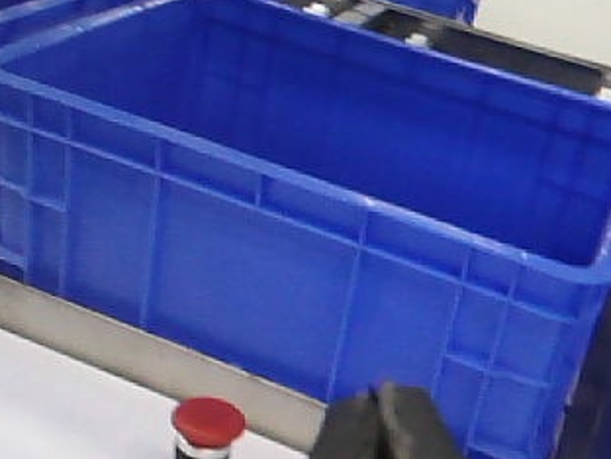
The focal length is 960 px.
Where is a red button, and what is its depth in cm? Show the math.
Pixel: (208, 422)
Opposite edges: (173, 422), (245, 422)
Size in pixels = 245 − 173 = 72 px
Real size ≈ 3.7 cm
Distance from the camera = focal length × real size ÷ size in pixels = 960 × 3.7 ÷ 72 = 49.3 cm
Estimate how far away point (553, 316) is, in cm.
54.3
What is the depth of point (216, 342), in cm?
64.3
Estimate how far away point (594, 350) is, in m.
0.738
